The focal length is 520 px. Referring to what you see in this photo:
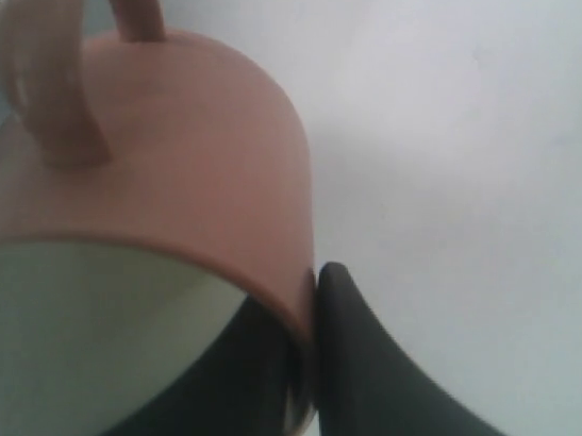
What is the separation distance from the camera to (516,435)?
21.3 centimetres

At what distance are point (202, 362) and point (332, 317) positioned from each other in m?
0.029

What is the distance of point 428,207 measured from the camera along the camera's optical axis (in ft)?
0.622

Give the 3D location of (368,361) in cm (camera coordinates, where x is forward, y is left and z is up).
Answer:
(8.6, -1.2, -2.3)

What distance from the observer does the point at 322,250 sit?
0.194 metres

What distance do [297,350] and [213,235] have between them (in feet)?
0.101

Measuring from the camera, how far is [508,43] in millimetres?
174

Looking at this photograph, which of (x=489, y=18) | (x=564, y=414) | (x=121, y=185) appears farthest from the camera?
(x=564, y=414)

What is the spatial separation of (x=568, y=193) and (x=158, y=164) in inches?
6.24

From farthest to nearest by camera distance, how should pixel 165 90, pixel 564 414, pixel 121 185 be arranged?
1. pixel 564 414
2. pixel 165 90
3. pixel 121 185

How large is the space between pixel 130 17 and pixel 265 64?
7.4 centimetres

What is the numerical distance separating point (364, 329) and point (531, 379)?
143 mm

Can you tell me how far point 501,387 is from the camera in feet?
0.682

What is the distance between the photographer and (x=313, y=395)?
4.00 inches

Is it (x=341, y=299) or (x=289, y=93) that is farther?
(x=289, y=93)

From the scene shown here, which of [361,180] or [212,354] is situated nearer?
[212,354]

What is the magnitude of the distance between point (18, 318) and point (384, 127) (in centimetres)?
12.4

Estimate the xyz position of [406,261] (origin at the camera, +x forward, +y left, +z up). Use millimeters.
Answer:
(195, -43, -16)

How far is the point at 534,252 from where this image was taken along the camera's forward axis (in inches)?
7.61

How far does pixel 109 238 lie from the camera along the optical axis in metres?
0.074

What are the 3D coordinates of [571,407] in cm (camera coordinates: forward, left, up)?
(21.0, -11.1, -7.5)

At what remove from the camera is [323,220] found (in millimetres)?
191

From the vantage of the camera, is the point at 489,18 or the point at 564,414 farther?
the point at 564,414
